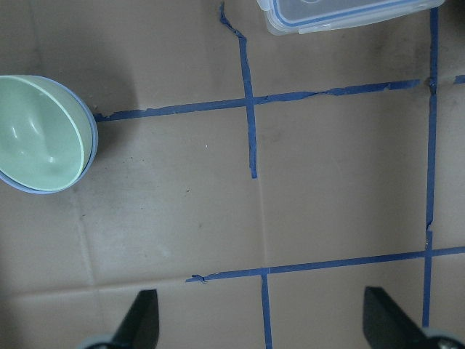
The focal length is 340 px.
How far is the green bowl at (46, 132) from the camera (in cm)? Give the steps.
Real span: about 13.2 cm
Opposite edges: (46, 79), (46, 190)
Span in the image = 190 - 79 = 111 px
Distance from the camera = focal length * real span / span in the image = 340 * 13.2 / 111 = 40.4 cm
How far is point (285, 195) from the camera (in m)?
0.46
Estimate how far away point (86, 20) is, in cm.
40.8
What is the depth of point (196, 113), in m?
0.43
